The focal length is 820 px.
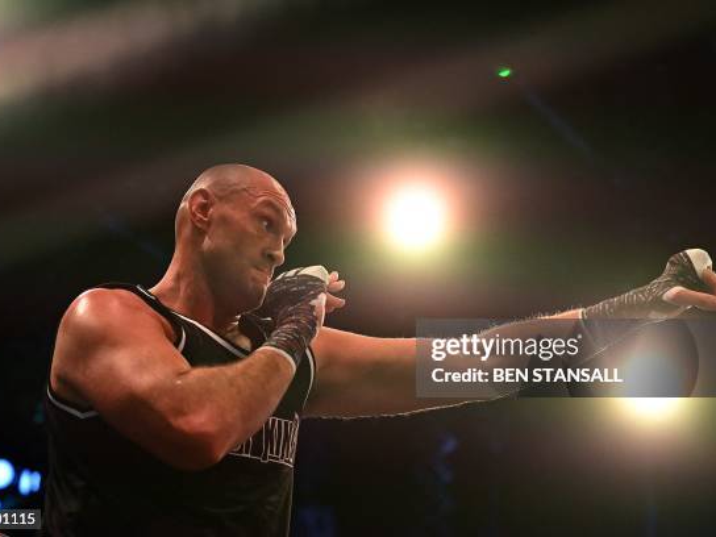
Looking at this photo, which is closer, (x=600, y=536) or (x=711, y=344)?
(x=711, y=344)

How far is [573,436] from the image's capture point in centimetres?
582

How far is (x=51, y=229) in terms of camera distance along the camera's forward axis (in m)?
6.10

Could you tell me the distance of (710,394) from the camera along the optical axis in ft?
17.4

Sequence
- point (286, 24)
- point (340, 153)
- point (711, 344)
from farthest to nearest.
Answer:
point (340, 153)
point (286, 24)
point (711, 344)

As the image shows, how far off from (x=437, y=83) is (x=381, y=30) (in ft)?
2.37

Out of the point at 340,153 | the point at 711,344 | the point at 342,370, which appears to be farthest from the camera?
the point at 340,153

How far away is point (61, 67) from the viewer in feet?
16.5

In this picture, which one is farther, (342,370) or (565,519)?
(565,519)

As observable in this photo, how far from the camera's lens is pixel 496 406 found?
6.01 meters

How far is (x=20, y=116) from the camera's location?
529cm

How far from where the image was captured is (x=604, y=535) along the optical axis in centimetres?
575

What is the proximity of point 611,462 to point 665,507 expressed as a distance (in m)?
0.45

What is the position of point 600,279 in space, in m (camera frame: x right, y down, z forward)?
(1.70, 0.08, 5.77)

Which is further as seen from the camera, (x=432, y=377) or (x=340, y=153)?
(x=340, y=153)

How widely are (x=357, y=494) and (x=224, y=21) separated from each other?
3.53 meters

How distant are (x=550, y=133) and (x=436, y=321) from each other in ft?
5.41

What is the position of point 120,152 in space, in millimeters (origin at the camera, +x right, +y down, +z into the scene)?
(-1655, -811, 5667)

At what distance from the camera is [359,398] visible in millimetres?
2780

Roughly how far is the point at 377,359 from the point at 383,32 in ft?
9.45

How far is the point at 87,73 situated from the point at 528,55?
9.42 ft

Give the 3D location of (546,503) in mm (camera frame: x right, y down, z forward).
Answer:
(1352, 1683, 5880)

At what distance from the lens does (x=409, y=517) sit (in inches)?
240
